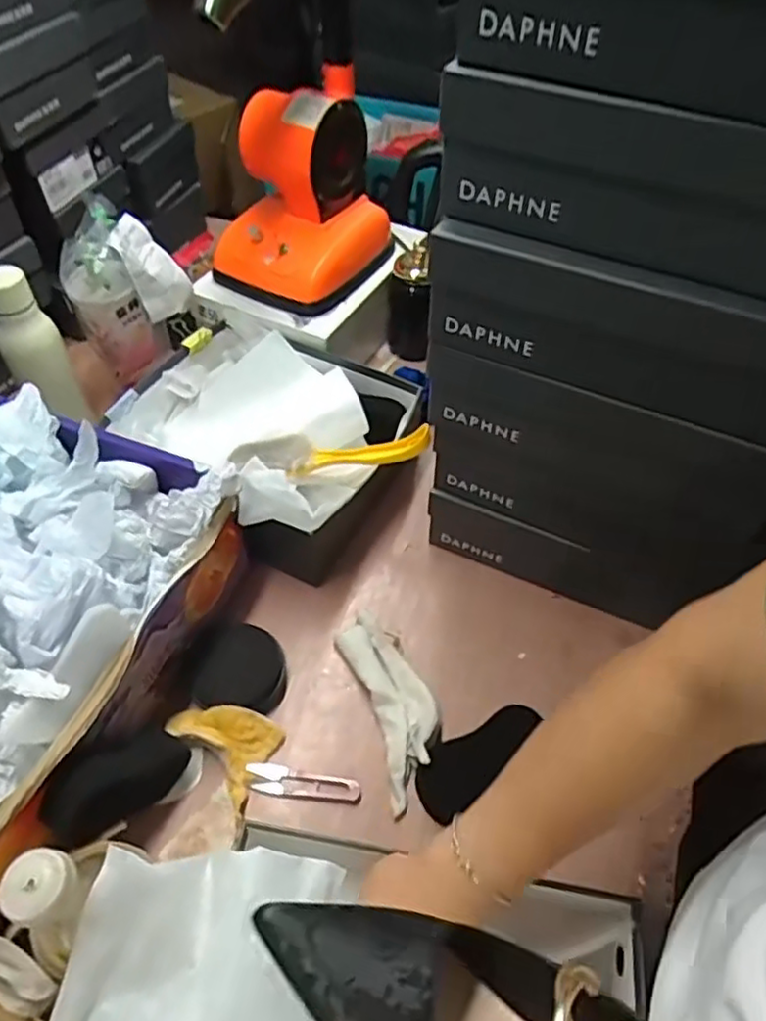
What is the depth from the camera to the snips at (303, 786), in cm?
60.5
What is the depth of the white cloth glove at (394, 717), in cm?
63.8
